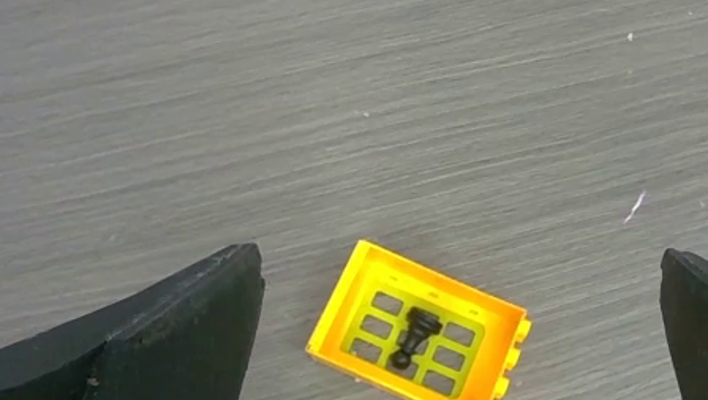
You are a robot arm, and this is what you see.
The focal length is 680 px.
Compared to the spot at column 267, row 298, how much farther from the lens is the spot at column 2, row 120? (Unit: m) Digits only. 0.061
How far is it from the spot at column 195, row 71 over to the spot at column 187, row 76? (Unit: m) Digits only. 0.006
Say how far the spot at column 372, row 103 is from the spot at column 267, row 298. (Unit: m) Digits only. 0.136
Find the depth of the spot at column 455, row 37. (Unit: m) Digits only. 0.448
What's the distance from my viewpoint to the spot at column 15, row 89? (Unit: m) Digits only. 0.467
